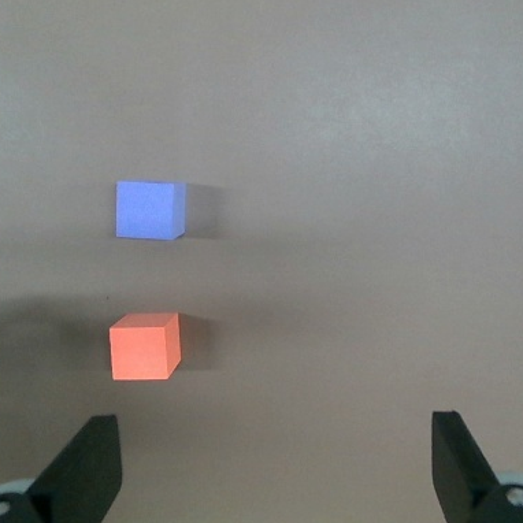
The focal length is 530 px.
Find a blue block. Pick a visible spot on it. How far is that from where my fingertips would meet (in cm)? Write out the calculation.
Where the fingertips would meet: at (276, 422), depth ≈ 16.4 cm
Blue block: at (151, 207), depth ≈ 55.3 cm
Forward = object depth - fingertip depth = 55.3 - 16.4 = 38.9 cm
Right of the fingertips ≈ -15.7 cm
Down from the fingertips ≈ -8.3 cm
Total distance = sqrt(forward^2 + right^2 + down^2) = sqrt(38.9^2 + (-15.7)^2 + (-8.3)^2) = 42.8 cm
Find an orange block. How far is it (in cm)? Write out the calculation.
Position in the image: (145, 340)
Edges: (111, 347), (180, 347)
Size in pixels = 180 - 111 = 69 px
Real size ≈ 7.5 cm
Distance from the camera = focal length * real size / size in pixels = 530 * 7.5 / 69 = 57.6 cm
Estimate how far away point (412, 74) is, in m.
0.595
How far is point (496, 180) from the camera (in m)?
0.610
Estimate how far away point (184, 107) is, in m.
0.603
